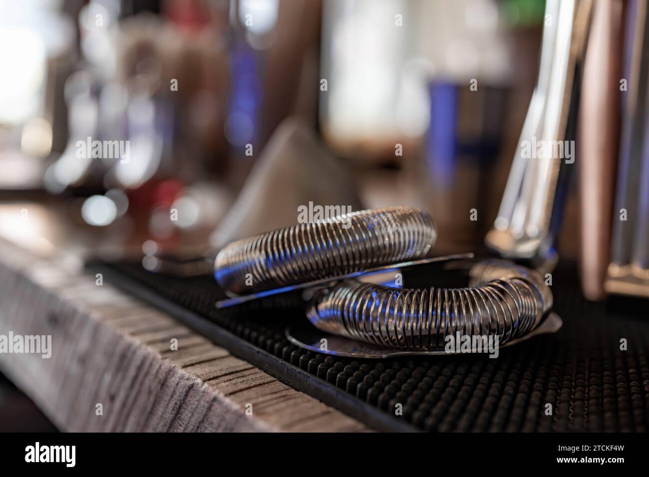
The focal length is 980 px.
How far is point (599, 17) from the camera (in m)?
0.400
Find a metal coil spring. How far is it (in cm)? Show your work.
Position in the image: (435, 308)
Opposite edges: (309, 318), (550, 298)
Apparent size = sqrt((550 - 309)^2 + (318 - 298)^2) = 242 px
Actual size: about 8.5 cm
Distance = focal length * actual size / apparent size = 980 * 8.5 / 242 = 34.4 cm
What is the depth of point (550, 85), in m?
0.413
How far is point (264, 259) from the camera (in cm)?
35.9
